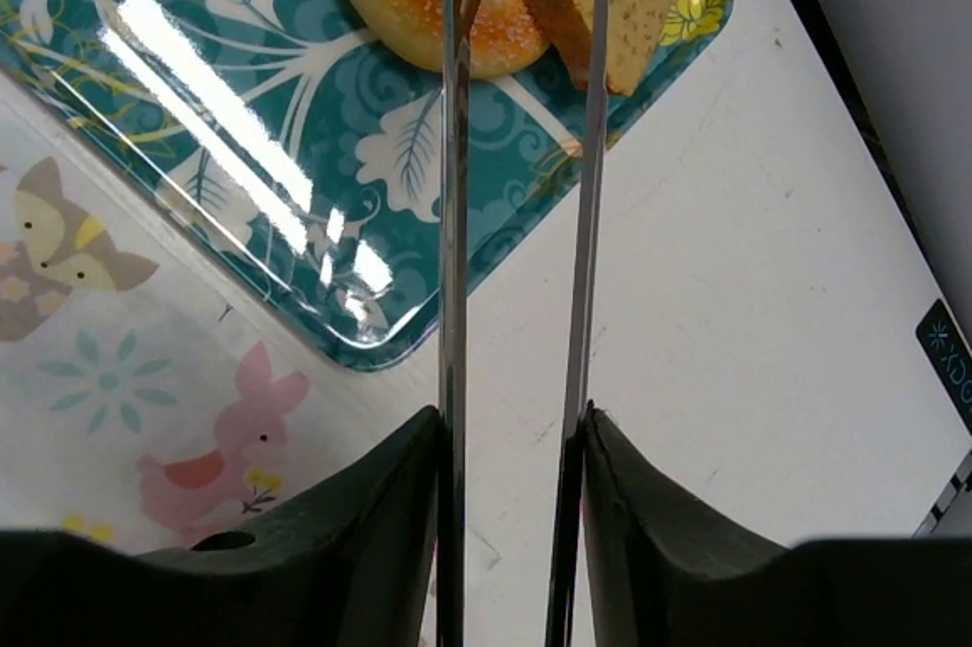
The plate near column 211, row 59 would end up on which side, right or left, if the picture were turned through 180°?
right
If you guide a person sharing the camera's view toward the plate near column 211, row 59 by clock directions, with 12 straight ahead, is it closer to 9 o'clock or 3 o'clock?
9 o'clock
